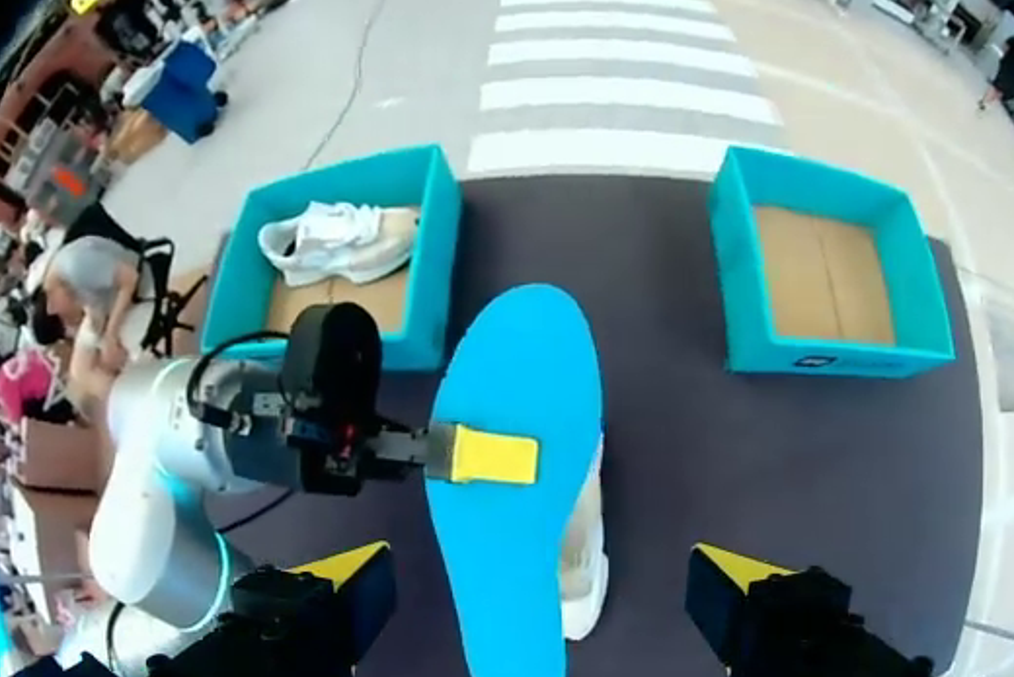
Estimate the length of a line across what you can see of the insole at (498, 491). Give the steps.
Actual span ~ 7.5 cm
Opposite edges: (427, 481), (573, 502)
Span in the image = sqrt((573 - 427)**2 + (502 - 481)**2) = 148 px
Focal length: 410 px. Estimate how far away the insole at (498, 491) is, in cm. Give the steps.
Distance from the camera = focal length * actual span / span in the image = 410 * 7.5 / 148 = 20.8 cm
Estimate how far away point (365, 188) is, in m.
0.539
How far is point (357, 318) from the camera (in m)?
0.224
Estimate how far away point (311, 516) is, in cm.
55.0
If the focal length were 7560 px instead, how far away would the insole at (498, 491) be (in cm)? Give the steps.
Distance from the camera = focal length * actual span / span in the image = 7560 * 7.5 / 148 = 383.1 cm
